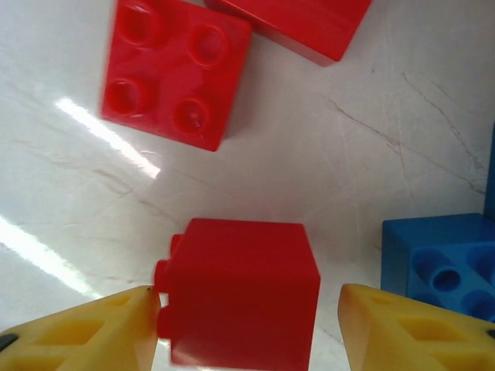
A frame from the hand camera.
In the camera view, does sliding the studded blue brick at (x=437, y=259) toward the red lego at (x=240, y=281) mean moving it right or left?
Answer: Left
Suppose the studded blue brick at (x=437, y=259) gets flicked horizontally so it crosses the whole picture before leaving. Does it go left or right?
Answer: Left
